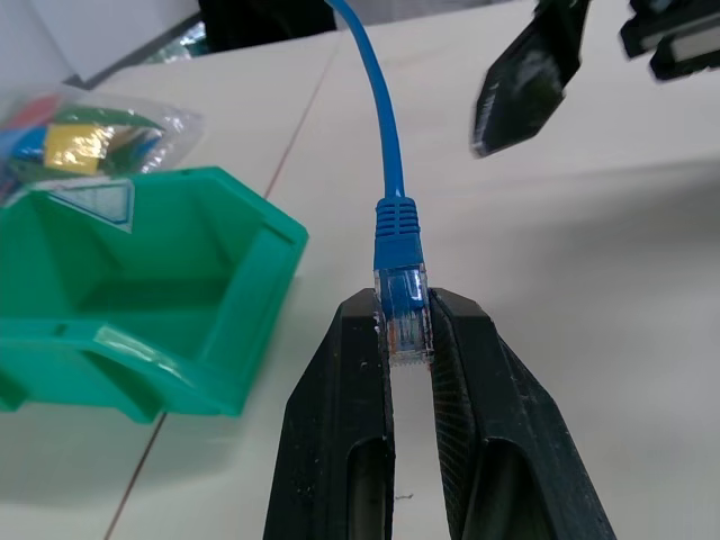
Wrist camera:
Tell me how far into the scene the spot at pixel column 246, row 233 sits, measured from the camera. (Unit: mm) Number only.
249
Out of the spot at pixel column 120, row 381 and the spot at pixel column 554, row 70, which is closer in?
spot at pixel column 554, row 70
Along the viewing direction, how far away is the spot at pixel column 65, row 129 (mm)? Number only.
397
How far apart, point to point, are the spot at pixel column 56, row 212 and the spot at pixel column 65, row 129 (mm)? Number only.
184
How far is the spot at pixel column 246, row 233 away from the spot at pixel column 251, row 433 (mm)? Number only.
107
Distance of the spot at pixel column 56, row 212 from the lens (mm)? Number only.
262
